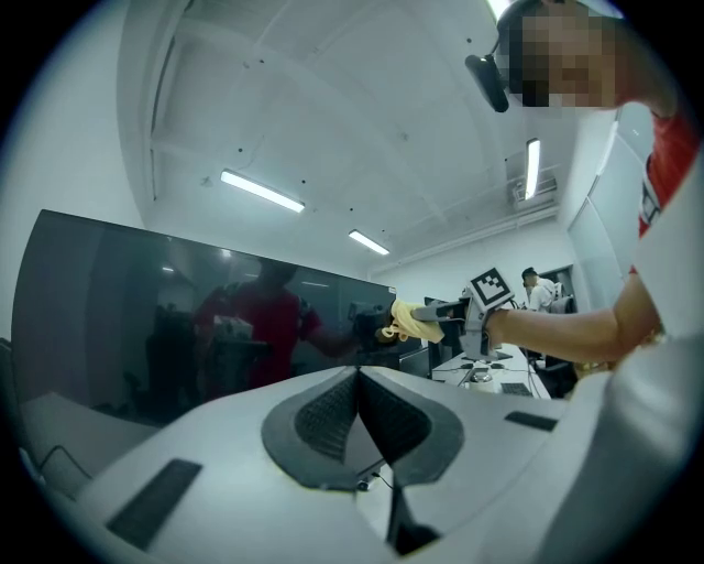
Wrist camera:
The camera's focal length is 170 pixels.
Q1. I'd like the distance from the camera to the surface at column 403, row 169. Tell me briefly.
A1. Somewhere near 2.29 m.

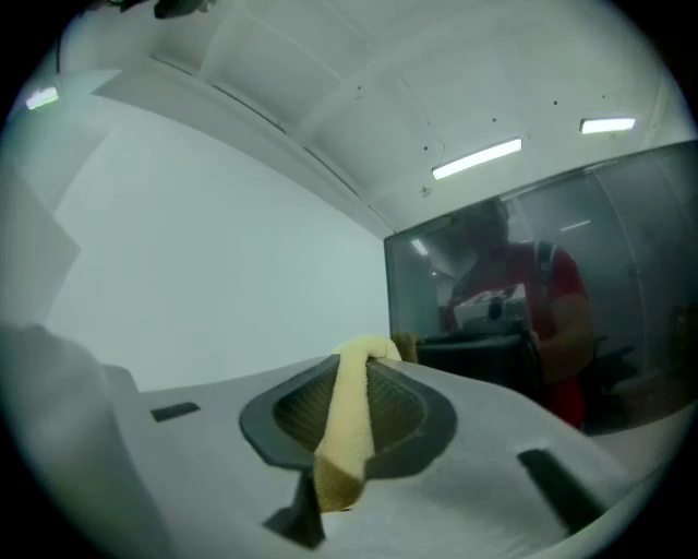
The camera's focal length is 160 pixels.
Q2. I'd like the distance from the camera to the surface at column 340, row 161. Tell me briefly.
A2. Somewhere near 2.33 m.

